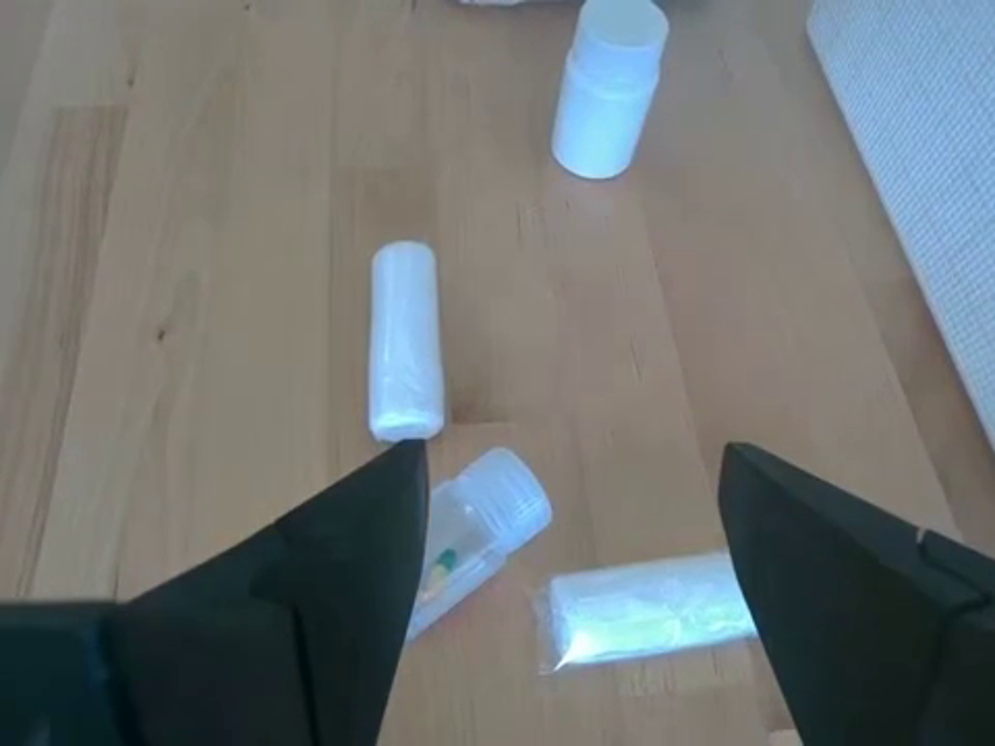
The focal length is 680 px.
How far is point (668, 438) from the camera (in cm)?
25.8
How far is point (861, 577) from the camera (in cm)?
7.1
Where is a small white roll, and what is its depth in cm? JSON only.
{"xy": [405, 376], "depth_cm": 24.0}
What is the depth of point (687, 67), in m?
0.359
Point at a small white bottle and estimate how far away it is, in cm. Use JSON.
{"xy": [612, 63], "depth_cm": 26.2}
